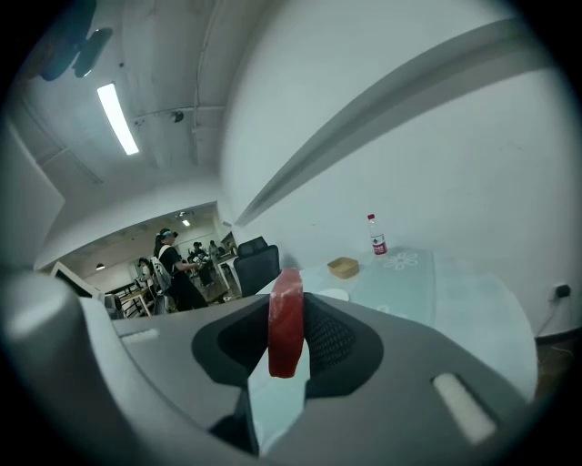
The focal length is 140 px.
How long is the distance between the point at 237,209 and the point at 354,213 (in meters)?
2.038

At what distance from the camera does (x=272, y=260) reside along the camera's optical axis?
1449 mm

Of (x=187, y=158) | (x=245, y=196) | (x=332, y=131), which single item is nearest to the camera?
(x=332, y=131)

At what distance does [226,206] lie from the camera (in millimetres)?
3041

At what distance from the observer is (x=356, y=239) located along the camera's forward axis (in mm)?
858

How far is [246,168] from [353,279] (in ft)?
5.137

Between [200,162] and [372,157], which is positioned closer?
[372,157]

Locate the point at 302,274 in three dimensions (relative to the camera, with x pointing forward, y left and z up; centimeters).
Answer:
(83.0, -7.2, -27.9)

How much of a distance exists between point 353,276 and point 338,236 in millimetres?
440

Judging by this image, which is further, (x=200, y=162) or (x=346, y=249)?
(x=200, y=162)

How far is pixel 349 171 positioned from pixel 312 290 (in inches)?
27.48

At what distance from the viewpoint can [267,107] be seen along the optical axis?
88.8 cm

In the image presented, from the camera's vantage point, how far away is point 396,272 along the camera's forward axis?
1.466 feet

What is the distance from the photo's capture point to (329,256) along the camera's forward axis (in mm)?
1115

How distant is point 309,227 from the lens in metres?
1.214

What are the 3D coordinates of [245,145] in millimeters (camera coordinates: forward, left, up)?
(1366, 504, 952)

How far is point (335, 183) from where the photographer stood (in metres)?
0.862
